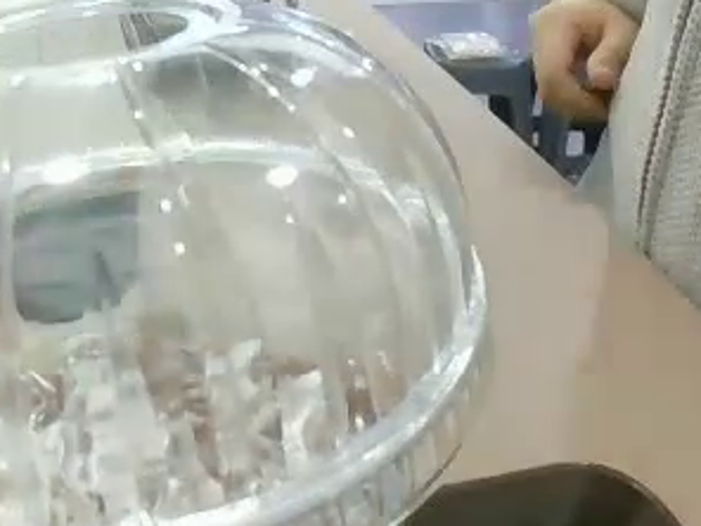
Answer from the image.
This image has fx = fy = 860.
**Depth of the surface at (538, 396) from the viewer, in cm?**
around 33.2 centimetres

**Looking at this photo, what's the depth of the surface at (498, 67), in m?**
around 2.231 metres

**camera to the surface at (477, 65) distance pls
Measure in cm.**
around 222.8 centimetres

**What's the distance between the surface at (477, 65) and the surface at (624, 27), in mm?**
around 1789 millimetres

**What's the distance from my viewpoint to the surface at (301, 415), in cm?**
around 8.8 centimetres

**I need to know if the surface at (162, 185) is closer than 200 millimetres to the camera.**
yes

